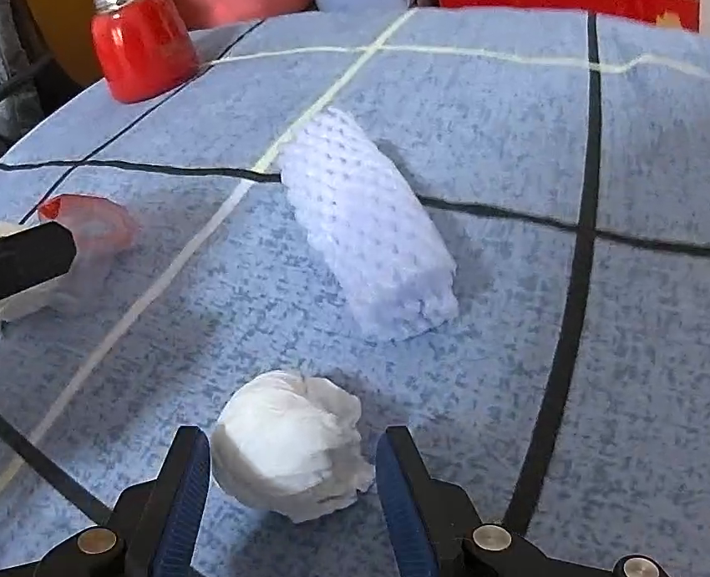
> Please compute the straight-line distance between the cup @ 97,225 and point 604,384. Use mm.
199 mm
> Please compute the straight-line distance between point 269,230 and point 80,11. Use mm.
700 mm
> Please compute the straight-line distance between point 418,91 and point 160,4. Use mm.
241 mm
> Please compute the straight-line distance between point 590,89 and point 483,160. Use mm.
100 mm
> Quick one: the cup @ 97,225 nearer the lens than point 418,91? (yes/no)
yes
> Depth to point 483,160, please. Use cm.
22.1 cm
